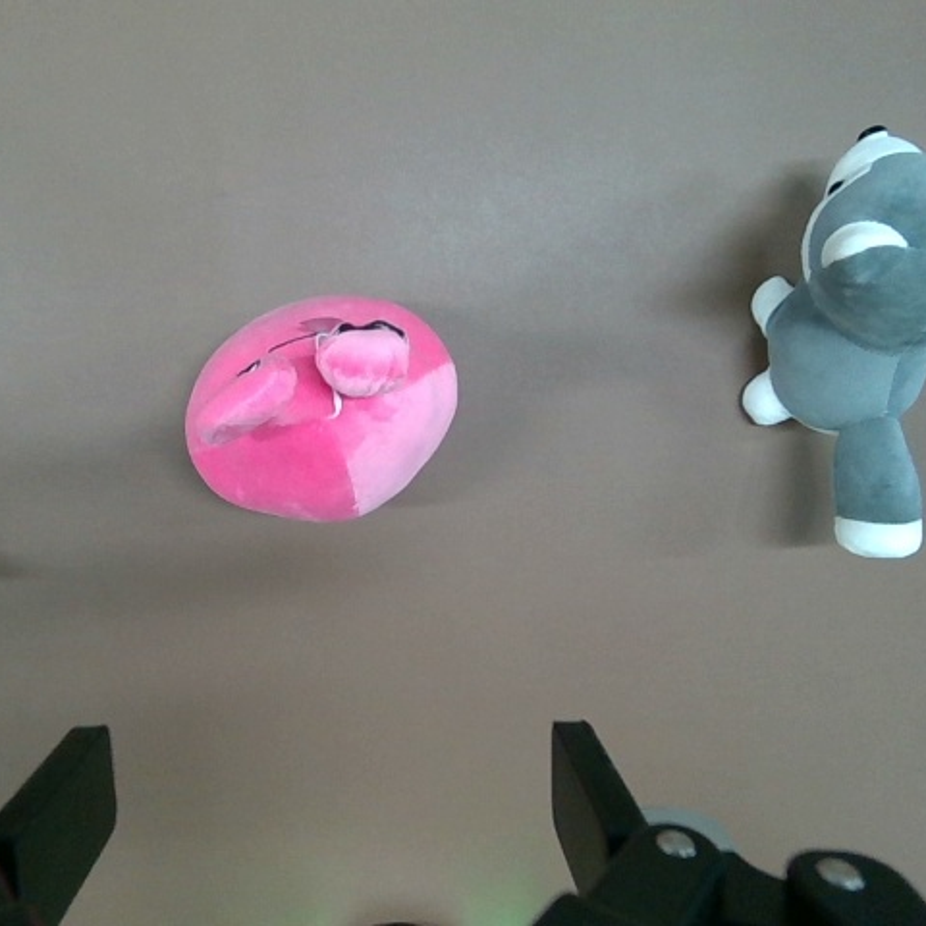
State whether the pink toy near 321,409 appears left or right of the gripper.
left
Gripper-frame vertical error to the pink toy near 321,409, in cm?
up: 6.1
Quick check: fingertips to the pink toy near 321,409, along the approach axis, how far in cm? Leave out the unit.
27.7
